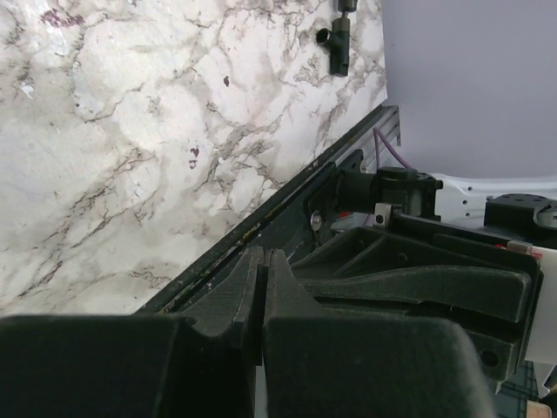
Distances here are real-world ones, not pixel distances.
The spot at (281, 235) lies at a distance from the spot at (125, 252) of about 8.4 inches.
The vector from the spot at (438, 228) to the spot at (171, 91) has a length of 9.0 inches.
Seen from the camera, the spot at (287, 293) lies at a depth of 3.6 inches.
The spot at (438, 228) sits 7.8 inches from the camera.
